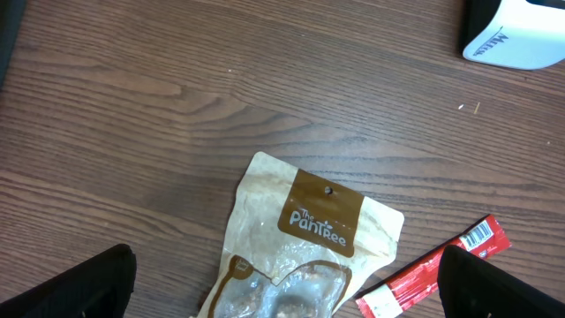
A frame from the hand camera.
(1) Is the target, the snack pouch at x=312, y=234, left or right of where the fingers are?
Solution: Right, I think.
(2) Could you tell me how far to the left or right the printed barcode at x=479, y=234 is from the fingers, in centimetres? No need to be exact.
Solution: From here, 19 cm right.
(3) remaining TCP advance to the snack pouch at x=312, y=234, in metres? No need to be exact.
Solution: 0.12 m in the pointing direction.
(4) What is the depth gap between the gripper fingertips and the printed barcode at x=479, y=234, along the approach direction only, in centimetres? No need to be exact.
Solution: Roughly 14 cm.
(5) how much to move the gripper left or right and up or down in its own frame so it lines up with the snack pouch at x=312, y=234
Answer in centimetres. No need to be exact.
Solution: You'd move 3 cm right and 9 cm down.
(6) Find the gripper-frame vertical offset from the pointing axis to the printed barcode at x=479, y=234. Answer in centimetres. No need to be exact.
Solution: Move the gripper 11 cm down.
